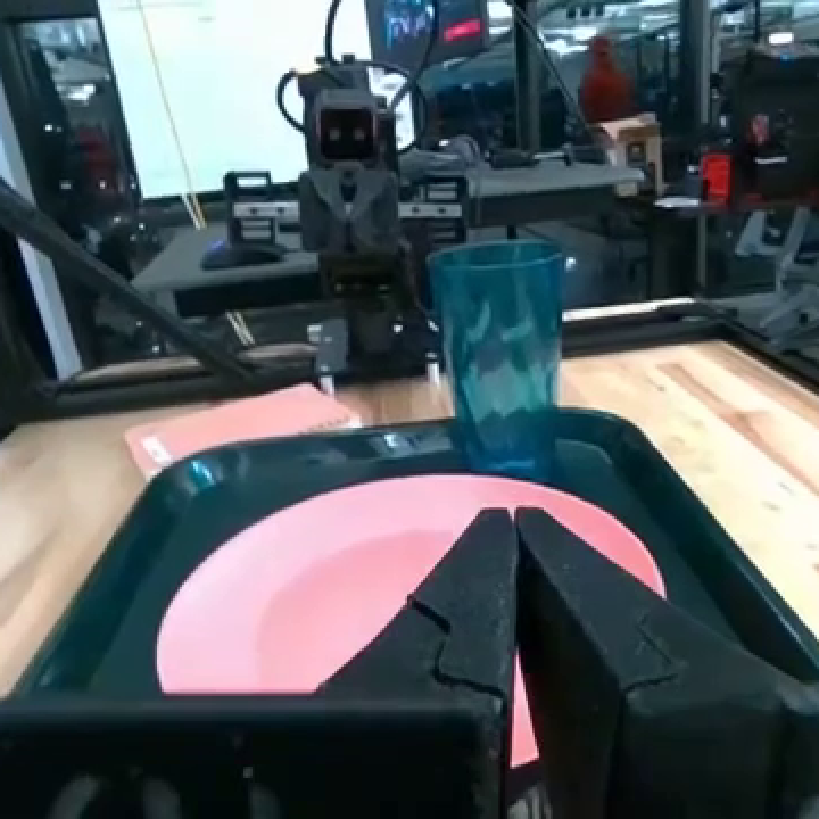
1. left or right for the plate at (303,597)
Left.
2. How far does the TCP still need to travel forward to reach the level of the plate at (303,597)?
About 250 mm.
